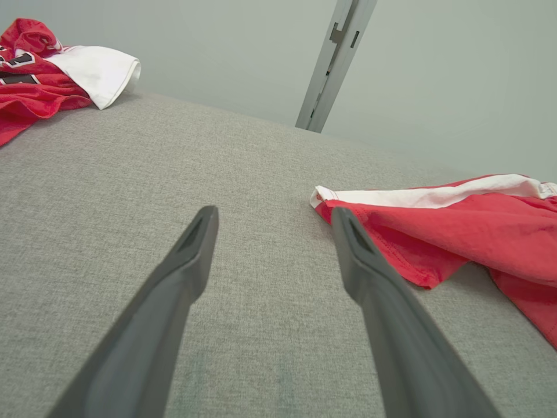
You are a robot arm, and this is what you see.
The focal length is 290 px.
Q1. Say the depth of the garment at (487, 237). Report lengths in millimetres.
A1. Roughly 228 mm.

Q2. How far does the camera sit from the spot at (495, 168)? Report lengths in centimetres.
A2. It's roughly 89.3 cm from the lens.

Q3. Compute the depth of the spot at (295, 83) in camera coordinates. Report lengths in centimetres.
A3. The depth is 67.7 cm.

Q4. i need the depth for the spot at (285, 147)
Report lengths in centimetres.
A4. It's roughly 35.9 cm from the lens.

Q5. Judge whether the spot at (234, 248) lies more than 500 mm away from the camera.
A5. no

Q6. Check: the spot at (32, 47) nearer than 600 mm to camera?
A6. yes

